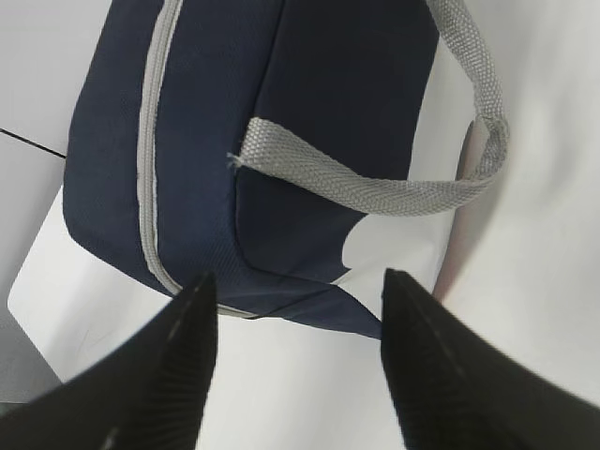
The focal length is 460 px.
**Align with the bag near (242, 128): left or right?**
Left

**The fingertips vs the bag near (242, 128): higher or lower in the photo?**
Lower

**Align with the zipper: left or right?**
Left

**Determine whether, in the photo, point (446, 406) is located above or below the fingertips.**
Below

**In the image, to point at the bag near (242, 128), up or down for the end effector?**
Up

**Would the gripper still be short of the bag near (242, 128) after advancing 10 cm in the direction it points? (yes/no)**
No

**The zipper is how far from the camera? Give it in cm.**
Roughly 19.6 cm

